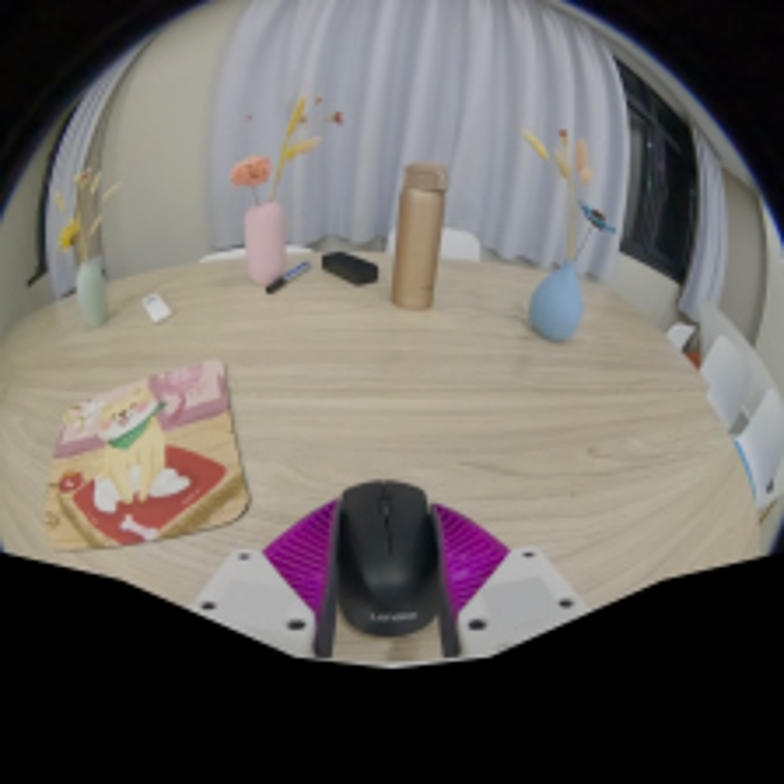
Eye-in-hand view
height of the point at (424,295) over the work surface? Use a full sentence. Relative to the work surface, the height of the point at (424,295) is 2.5 cm.
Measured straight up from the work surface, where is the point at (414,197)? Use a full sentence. Measured up from the work surface, the point at (414,197) is at 16.8 cm.
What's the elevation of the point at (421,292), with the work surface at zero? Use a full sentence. Measured up from the work surface, the point at (421,292) is at 3.0 cm.
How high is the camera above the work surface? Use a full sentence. The camera is 19.5 cm above the work surface.
